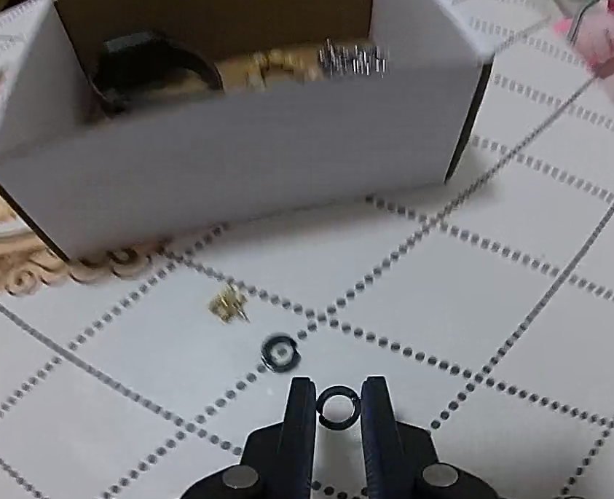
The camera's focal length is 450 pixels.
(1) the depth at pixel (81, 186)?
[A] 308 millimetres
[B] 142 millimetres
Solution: [B] 142 millimetres
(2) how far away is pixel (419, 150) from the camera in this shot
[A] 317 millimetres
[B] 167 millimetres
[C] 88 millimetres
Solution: [B] 167 millimetres
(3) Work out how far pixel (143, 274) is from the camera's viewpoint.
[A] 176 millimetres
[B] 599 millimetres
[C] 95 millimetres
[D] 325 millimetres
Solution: [A] 176 millimetres
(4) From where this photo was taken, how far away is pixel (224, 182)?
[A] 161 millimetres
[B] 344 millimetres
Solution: [A] 161 millimetres
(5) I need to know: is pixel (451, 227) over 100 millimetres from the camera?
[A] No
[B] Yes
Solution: [B] Yes
